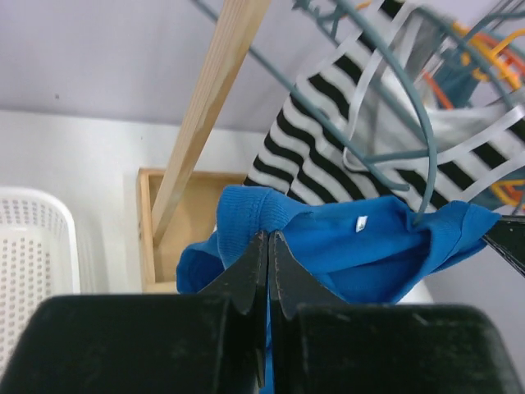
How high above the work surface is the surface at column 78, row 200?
0.0 inches
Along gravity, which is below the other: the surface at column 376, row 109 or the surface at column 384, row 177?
the surface at column 384, row 177
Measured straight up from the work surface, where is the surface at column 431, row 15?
19.3 inches
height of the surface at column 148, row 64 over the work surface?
5.9 inches
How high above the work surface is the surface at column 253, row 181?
7.1 inches
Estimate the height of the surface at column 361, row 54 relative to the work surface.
16.4 inches
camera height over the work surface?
22.6 inches
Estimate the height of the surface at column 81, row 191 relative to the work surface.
0.0 inches
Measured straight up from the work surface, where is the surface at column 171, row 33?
8.8 inches
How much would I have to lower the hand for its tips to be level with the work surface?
17.8 inches
